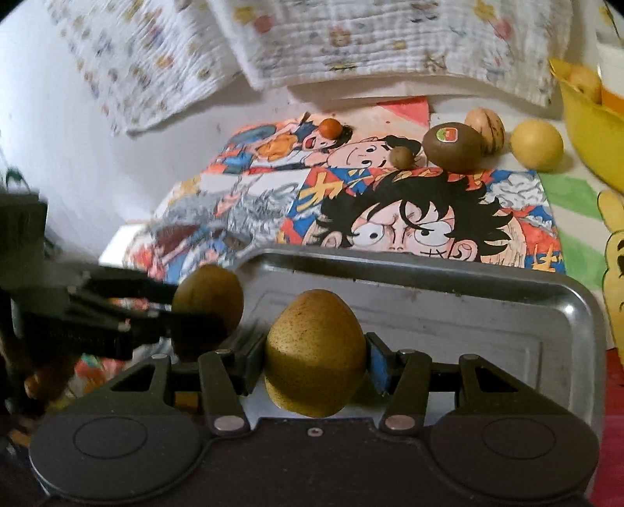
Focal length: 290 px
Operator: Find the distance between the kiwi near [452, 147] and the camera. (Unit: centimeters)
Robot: That's 24.0 centimeters.
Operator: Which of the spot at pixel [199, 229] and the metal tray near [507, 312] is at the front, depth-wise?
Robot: The metal tray near [507, 312], it seems.
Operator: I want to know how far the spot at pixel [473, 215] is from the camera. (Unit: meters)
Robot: The depth is 0.227 meters.
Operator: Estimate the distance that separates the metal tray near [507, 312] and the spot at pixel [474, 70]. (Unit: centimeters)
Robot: My estimate is 30.2 centimeters.
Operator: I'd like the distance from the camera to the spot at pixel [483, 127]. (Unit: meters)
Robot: Estimated at 0.246 meters.
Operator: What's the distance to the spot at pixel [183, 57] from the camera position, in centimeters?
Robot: The spot at pixel [183, 57] sits about 37.5 centimeters away.
